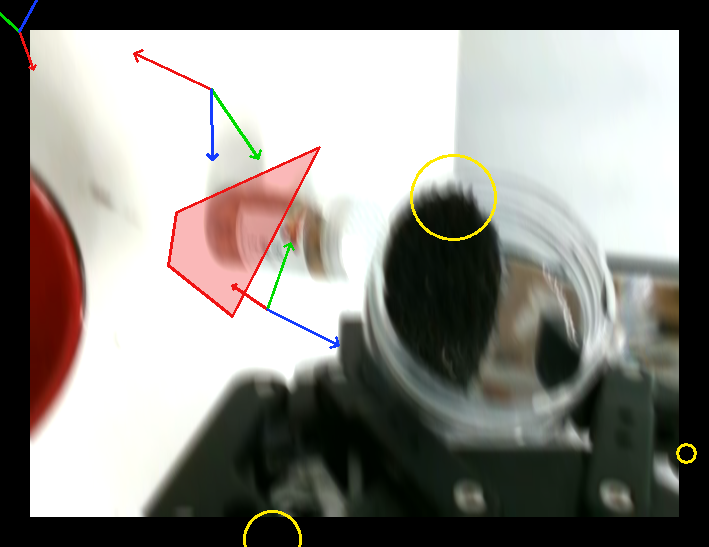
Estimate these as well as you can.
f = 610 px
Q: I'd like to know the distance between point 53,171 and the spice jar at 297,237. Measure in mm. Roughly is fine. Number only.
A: 148
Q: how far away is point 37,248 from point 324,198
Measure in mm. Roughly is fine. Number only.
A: 184
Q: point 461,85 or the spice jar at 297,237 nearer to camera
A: spice jar at 297,237
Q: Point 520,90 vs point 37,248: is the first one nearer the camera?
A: Nope.
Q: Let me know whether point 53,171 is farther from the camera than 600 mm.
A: Nope.
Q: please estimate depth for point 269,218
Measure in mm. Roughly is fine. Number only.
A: 422
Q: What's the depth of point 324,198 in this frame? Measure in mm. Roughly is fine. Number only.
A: 418
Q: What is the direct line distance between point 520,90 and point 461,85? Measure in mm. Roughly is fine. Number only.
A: 89
